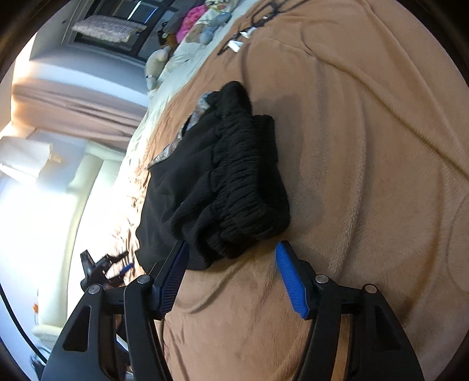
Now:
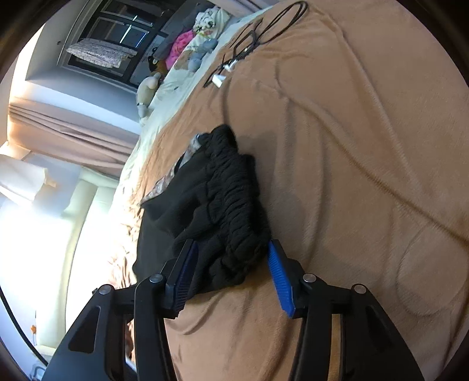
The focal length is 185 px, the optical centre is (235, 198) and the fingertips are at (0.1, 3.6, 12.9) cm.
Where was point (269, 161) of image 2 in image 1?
[293, 123]
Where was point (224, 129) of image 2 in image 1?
[235, 86]
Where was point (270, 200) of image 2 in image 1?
[291, 165]
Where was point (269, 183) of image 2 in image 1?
[291, 148]
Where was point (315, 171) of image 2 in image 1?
[351, 130]
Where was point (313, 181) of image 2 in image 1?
[349, 141]
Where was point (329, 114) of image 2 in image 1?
[364, 72]
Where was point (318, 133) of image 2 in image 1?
[354, 90]
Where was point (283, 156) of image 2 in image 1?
[312, 117]
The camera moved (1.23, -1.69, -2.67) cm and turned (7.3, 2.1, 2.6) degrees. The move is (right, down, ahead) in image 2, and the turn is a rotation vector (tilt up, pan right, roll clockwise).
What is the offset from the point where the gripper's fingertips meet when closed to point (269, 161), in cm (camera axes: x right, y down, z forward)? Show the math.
Match in image 1: (293, 123)
Lens distortion: too large to triangulate
Depth ≈ 18.4 cm
Right of the camera = (x − centre x) × depth / focal length = (269 − 235) × 18.4 / 185 = 3.4 cm
Down from the camera = (y − centre y) × depth / focal length = (161 − 198) × 18.4 / 185 = -3.7 cm
Offset = (right, down, depth) − fingertips = (3.4, -3.7, 18.4) − (0.1, 3.6, 12.9) = (3.3, -7.3, 5.5) cm
Between the fingers? no
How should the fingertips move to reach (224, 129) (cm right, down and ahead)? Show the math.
Match in image 1: (235, 86)
Lens distortion: too large to triangulate
Depth ≈ 19.3 cm
Right of the camera ≈ -1.3 cm
Down from the camera ≈ -7.6 cm
Offset = (right, down, depth) − fingertips = (-1.3, -7.6, 19.3) − (0.1, 3.6, 12.9) = (-1.4, -11.2, 6.4) cm
Between the fingers? no
